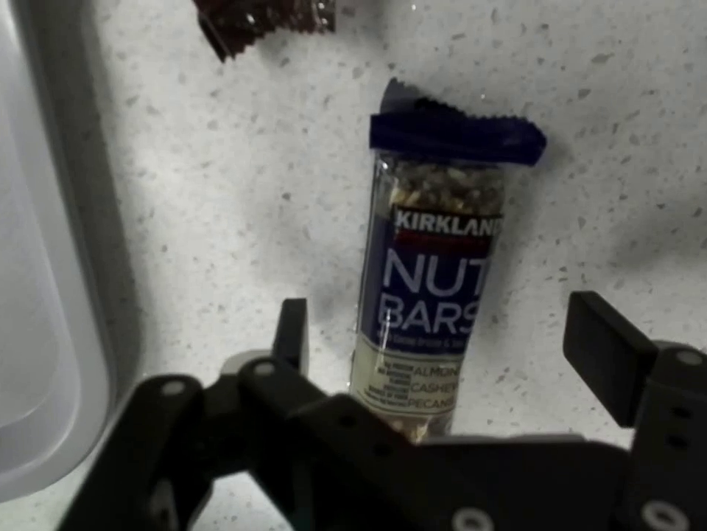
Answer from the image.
pixel of the speckled counter: (687, 178)
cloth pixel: No cloth visible
range the point at (115, 363) to the point at (15, 366): 4 centimetres
